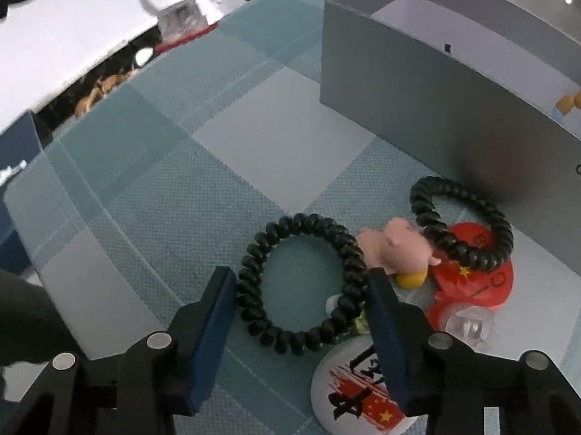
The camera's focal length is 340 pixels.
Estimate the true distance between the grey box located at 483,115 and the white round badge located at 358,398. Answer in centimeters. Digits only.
11.6
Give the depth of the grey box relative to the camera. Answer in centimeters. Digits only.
11.6
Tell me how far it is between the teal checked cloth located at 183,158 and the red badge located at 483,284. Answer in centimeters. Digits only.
15.2
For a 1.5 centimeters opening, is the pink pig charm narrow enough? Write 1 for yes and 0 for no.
0
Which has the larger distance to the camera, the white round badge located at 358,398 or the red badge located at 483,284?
red badge
